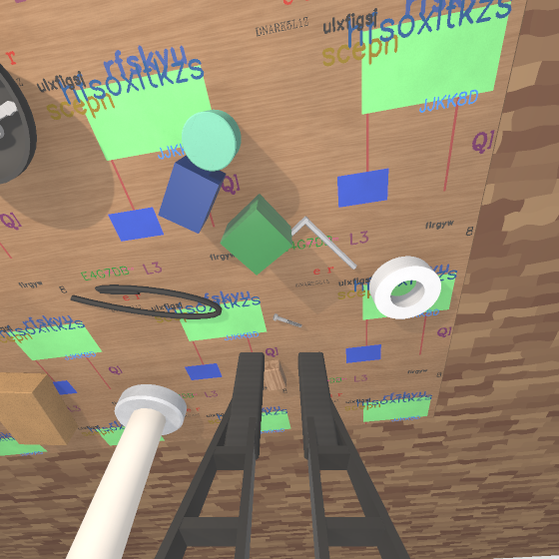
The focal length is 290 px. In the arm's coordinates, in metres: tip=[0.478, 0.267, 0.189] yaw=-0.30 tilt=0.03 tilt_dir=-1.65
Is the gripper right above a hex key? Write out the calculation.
Hex key: at (323, 240)
Spot straight below the gripper: (279, 206)
Offset right in the picture ≈ 0.040 m
Offset up in the picture ≈ -0.029 m
Picture right, in the arm's axes = (cos(yaw), sin(yaw)) = (cos(-0.30), sin(-0.30)) = (0.955, -0.296)
Picture up, in the arm's axes = (-sin(yaw), cos(yaw)) = (0.296, 0.955)
Move = offset right × picture right + offset up × picture up = 0.040 × (0.955, -0.296) + (-0.029) × (0.296, 0.955) = (0.030, -0.040) m
Target = tip + move = (0.478, 0.267) + (0.030, -0.040) = (0.508, 0.227) m
Distance to move = √(0.030² + (-0.040)²) = 0.050 m
Lined up (within 0.02 m)? 0.050 ≥ 0.02, so no
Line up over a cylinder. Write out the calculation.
Cylinder: at (211, 139)
Spot straight below the gripper: (279, 206)
Offset right in the picture ≈ -0.045 m
Offset up in the picture ≈ 0.056 m
Picture right, in the arm's axes = (cos(yaw), sin(yaw)) = (cos(-0.30), sin(-0.30)) = (0.955, -0.296)
Picture up, in the arm's axes = (-sin(yaw), cos(yaw)) = (0.296, 0.955)
Move = offset right × picture right + offset up × picture up = -0.045 × (0.955, -0.296) + 0.056 × (0.296, 0.955) = (-0.026, 0.067) m
Target = tip + move = (0.478, 0.267) + (-0.026, 0.067) = (0.452, 0.334) m
Distance to move = √((-0.026)² + 0.067²) = 0.072 m
Lined up to begin with (within 0.02 m)? 0.072 ≥ 0.02, so no
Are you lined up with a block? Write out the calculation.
Block: at (258, 235)
Spot straight below the gripper: (279, 206)
Offset right in the picture ≈ -0.016 m
Offset up in the picture ≈ -0.008 m
Picture right, in the arm's axes = (cos(yaw), sin(yaw)) = (cos(-0.30), sin(-0.30)) = (0.955, -0.296)
Picture up, in the arm's axes = (-sin(yaw), cos(yaw)) = (0.296, 0.955)
Move = offset right × picture right + offset up × picture up = -0.016 × (0.955, -0.296) + (-0.008) × (0.296, 0.955) = (-0.018, -0.003) m
Target = tip + move = (0.478, 0.267) + (-0.018, -0.003) = (0.460, 0.264) m
Distance to move = √((-0.018)² + (-0.003)²) = 0.018 m
Lined up (within 0.02 m)? 0.018 < 0.02, so yes
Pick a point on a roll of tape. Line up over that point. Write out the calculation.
Roll of tape: at (411, 298)
Spot straight below the gripper: (279, 206)
Offset right in the picture ≈ 0.132 m
Offset up in the picture ≈ -0.093 m
Picture right, in the arm's axes = (cos(yaw), sin(yaw)) = (cos(-0.30), sin(-0.30)) = (0.955, -0.296)
Picture up, in the arm's axes = (-sin(yaw), cos(yaw)) = (0.296, 0.955)
Move = offset right × picture right + offset up × picture up = 0.132 × (0.955, -0.296) + (-0.093) × (0.296, 0.955) = (0.099, -0.128) m
Target = tip + move = (0.478, 0.267) + (0.099, -0.128) = (0.577, 0.139) m
Distance to move = √(0.099² + (-0.128)²) = 0.162 m
Lined up to begin with (within 0.02 m)? 0.162 ≥ 0.02, so no
